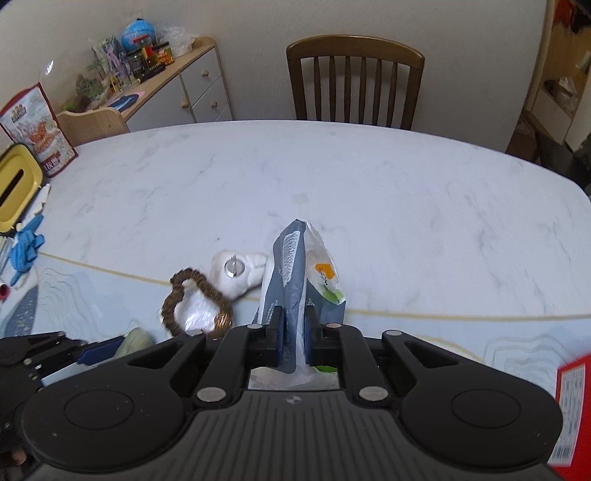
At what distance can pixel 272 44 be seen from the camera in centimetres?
81.8

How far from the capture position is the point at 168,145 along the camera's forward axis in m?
0.430

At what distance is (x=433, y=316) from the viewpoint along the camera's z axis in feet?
0.749

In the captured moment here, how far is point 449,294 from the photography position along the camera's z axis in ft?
0.779

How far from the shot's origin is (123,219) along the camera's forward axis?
13.35 inches

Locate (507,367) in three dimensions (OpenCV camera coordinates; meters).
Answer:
(0.205, 0.114, 0.185)

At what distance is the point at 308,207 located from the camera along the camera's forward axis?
1.034 feet

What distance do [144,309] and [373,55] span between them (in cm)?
91.5

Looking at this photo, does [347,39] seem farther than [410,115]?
No

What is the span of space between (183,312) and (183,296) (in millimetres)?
15

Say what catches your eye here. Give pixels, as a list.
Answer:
- red box [571,403]

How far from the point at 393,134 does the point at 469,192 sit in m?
0.150

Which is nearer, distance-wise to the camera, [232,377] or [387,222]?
[232,377]

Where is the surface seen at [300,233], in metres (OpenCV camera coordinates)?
(0.004, -0.007, 0.148)

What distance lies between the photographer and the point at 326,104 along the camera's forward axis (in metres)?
0.918

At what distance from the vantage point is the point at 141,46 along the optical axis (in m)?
0.672

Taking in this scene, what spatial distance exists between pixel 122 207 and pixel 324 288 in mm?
352

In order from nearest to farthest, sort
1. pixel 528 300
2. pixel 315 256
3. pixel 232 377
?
1. pixel 232 377
2. pixel 315 256
3. pixel 528 300
